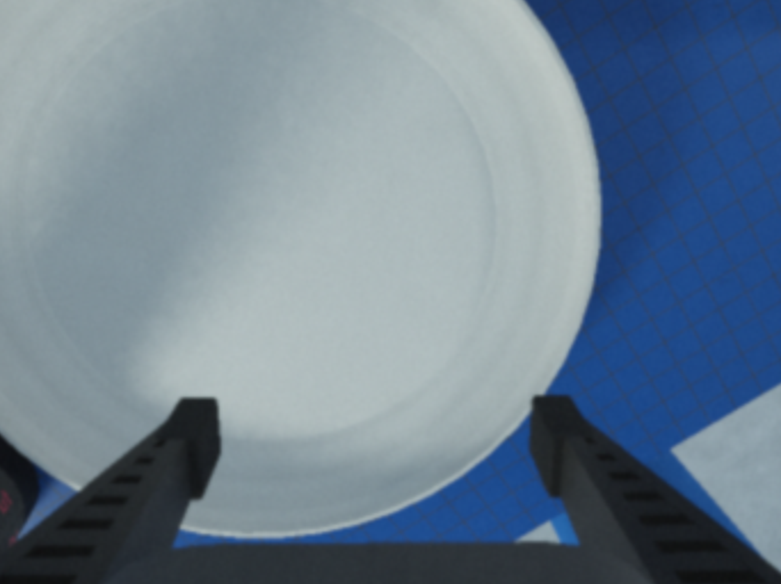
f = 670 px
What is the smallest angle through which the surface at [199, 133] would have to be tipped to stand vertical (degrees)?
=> 90
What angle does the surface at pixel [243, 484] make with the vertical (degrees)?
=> 65
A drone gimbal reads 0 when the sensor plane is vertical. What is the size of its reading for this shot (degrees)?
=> 68
